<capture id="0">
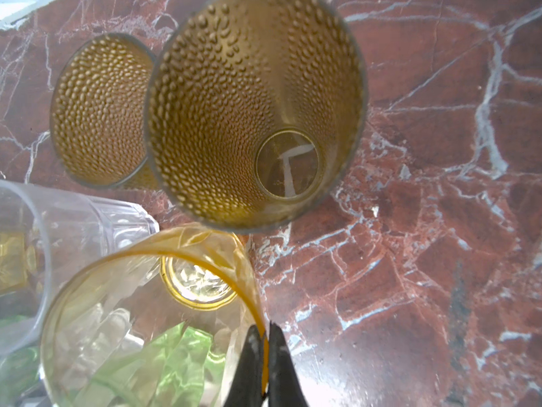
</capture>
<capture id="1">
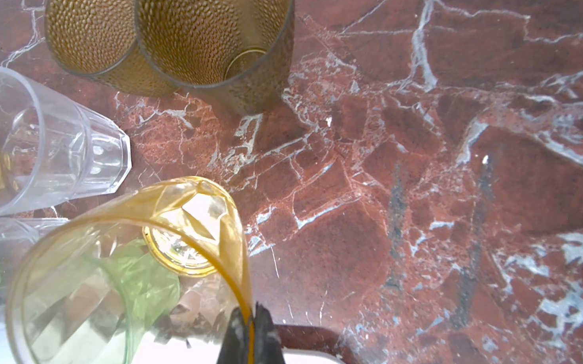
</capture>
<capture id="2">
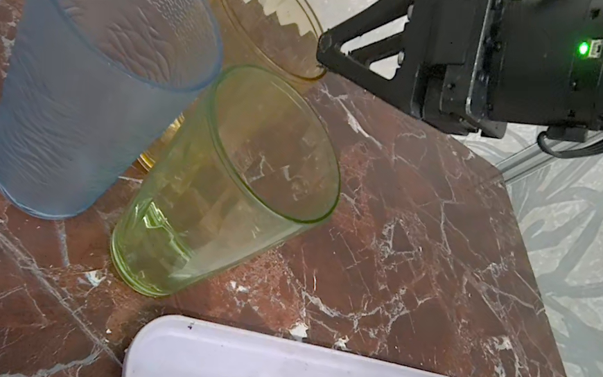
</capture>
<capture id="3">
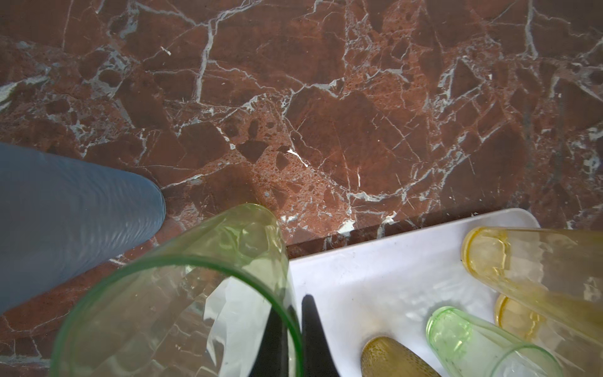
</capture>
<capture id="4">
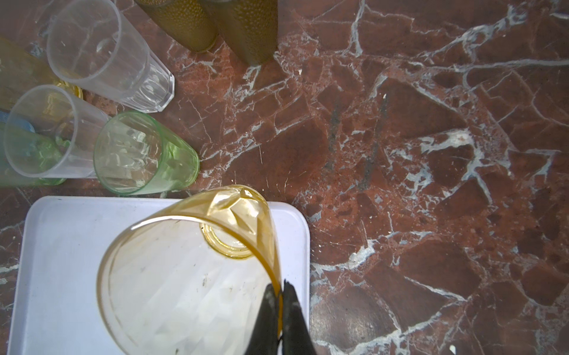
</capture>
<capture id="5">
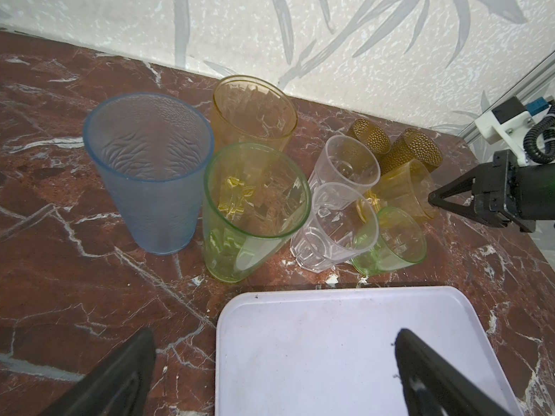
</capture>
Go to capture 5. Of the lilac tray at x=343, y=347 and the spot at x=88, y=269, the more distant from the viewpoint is the lilac tray at x=343, y=347.
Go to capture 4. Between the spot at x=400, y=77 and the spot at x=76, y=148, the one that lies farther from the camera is the spot at x=400, y=77.
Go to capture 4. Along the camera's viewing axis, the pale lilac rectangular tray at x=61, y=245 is 0.27 meters out.
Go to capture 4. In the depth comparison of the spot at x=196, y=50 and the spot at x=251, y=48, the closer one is the spot at x=251, y=48.
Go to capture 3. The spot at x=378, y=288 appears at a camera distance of 0.24 meters.
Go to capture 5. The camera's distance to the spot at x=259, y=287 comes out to 0.28 meters.
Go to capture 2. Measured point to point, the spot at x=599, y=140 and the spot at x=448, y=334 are 0.35 meters apart.
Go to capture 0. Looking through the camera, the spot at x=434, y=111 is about 0.15 meters away.
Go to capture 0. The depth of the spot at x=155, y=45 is 0.20 meters.
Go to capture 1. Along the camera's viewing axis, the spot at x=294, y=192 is 0.21 meters out.
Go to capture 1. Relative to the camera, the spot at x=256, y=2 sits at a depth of 0.16 meters.
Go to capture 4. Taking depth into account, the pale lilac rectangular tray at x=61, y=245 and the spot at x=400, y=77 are 0.48 meters apart.
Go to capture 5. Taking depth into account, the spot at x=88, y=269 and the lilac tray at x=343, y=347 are 0.29 meters apart.
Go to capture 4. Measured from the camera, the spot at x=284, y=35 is 0.26 meters away.
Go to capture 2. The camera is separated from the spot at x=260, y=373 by 0.33 meters.
